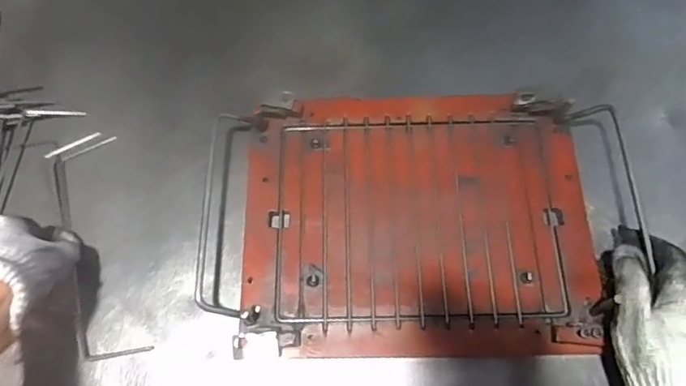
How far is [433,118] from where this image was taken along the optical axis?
50.2 cm

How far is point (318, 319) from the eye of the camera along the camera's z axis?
0.436 m

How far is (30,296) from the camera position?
373 millimetres

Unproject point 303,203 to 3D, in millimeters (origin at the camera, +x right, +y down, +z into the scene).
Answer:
(-36, 10, 477)

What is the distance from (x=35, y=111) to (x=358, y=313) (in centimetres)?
37.7

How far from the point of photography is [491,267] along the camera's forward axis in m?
0.448

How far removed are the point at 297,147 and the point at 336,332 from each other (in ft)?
0.567

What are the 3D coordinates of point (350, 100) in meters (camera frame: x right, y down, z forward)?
(0.007, -0.089, 0.510)

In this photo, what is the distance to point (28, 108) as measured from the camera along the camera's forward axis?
53.0cm

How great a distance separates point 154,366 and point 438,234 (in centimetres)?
26.5

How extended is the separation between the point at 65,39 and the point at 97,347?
1.083 ft

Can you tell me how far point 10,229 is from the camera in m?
0.399

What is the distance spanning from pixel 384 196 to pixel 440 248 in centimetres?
6.8

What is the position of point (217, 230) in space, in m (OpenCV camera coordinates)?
(-0.114, 0.034, 0.477)

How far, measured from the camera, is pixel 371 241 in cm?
46.0

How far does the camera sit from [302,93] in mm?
523

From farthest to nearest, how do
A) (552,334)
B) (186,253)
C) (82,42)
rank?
1. (82,42)
2. (186,253)
3. (552,334)

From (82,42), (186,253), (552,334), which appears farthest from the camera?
(82,42)

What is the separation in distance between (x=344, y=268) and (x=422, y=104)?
18.0 cm

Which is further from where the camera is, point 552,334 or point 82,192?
point 82,192

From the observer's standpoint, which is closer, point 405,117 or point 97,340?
point 97,340

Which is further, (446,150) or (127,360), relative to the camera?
(446,150)

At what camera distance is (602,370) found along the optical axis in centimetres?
42.4
